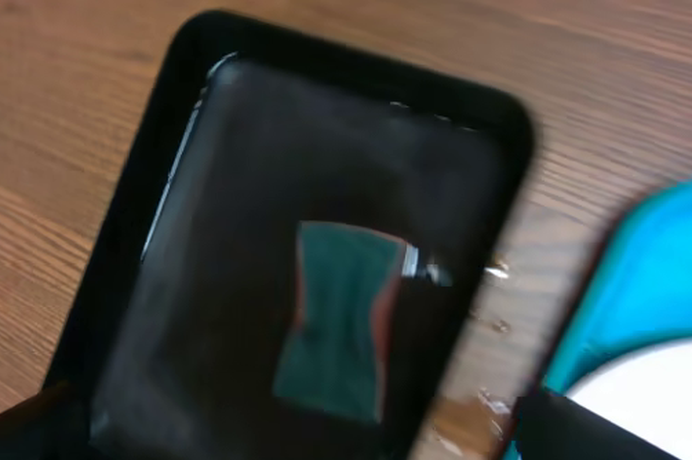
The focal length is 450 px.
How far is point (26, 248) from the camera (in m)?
0.29
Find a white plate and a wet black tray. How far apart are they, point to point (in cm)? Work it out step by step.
White plate: pixel (665, 391), depth ≈ 19.9 cm
Wet black tray: pixel (299, 130), depth ≈ 25.2 cm
Gap in the image plane ≈ 21.1 cm
Depth gap = 25.2 − 19.9 = 5.3 cm
Distance = √(gap in the image plane² + depth gap²) = √(21.1² + 5.3²) = 21.8 cm
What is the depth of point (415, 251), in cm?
23.6
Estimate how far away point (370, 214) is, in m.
0.24
